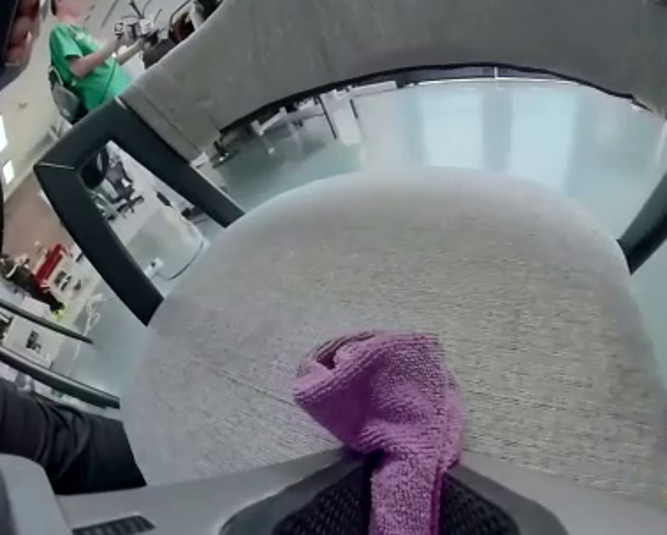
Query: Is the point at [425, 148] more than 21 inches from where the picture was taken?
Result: yes
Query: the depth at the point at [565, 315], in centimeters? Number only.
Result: 10.2
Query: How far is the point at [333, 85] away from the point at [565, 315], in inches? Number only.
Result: 13.7
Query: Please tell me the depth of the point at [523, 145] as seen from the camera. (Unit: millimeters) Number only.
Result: 972
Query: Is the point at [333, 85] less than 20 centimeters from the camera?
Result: no
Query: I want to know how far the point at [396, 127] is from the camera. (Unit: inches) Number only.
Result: 59.9
